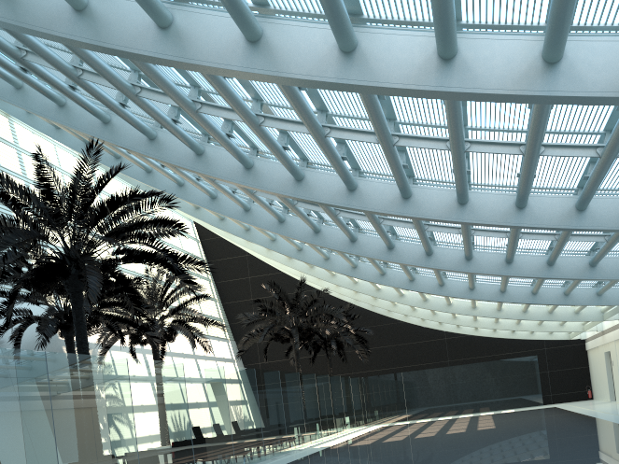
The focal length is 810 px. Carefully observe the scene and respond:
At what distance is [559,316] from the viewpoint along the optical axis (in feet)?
101

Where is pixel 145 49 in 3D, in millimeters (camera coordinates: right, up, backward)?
(-1659, 1800, -8791)

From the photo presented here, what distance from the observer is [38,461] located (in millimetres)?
11214

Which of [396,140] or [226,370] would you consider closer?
[396,140]

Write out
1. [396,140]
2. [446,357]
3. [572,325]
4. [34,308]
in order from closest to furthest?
[396,140], [34,308], [572,325], [446,357]

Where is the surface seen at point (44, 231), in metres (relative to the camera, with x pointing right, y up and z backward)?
(-4.86, -0.01, -15.29)

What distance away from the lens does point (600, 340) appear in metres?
37.0

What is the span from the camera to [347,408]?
37.3 m

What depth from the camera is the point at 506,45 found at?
315 inches

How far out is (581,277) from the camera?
19.2 metres

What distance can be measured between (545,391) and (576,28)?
122 feet

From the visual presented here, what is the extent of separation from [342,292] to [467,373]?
343 inches

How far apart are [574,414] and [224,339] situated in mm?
21078

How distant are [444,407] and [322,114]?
108 ft

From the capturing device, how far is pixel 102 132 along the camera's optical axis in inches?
616

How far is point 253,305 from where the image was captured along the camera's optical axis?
4658 centimetres

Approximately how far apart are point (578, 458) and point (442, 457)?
13.2ft

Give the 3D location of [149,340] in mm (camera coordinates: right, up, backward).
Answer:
(-5403, -3640, -27440)

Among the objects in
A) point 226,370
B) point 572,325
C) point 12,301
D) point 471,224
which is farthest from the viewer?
point 572,325

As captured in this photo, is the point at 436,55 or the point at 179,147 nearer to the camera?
the point at 436,55

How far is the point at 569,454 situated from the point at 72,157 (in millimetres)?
25667

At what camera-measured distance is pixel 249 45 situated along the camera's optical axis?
8553 millimetres

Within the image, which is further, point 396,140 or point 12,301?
point 12,301
